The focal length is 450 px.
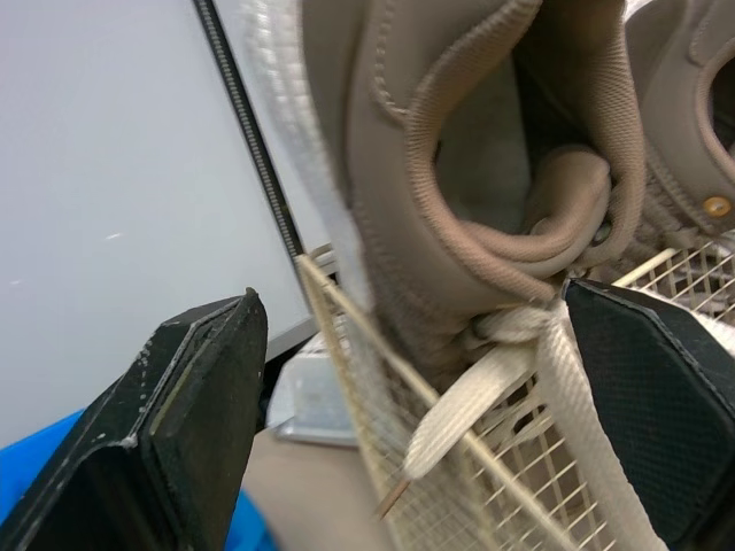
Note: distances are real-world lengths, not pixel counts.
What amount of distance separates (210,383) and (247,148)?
65.2 cm

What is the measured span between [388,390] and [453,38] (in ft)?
0.441

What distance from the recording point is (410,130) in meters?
0.088

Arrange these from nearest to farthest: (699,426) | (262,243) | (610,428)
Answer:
(699,426), (610,428), (262,243)

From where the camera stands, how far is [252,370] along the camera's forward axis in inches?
3.38

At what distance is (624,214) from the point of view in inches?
4.34

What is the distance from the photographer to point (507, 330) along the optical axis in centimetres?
11.2

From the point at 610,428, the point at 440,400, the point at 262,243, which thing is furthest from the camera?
the point at 262,243

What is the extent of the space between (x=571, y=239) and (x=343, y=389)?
14.8 centimetres

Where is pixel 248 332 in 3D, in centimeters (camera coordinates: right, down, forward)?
(-2.3, 1.1, 8.5)

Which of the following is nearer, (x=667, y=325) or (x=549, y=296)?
(x=667, y=325)

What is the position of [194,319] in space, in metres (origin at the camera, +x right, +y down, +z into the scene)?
(-0.030, 0.008, 0.077)

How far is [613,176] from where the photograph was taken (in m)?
0.109

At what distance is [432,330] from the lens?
122 millimetres

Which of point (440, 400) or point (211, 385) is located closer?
point (211, 385)

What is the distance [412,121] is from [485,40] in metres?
0.018

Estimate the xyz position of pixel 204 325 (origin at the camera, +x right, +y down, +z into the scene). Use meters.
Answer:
(-0.028, 0.009, 0.075)

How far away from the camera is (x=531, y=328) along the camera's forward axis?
108mm

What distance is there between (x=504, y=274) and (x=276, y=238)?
63.4 cm

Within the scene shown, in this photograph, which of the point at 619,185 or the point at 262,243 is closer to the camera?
the point at 619,185

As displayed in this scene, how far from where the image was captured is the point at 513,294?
9.9 centimetres

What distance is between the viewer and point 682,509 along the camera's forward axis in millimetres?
65
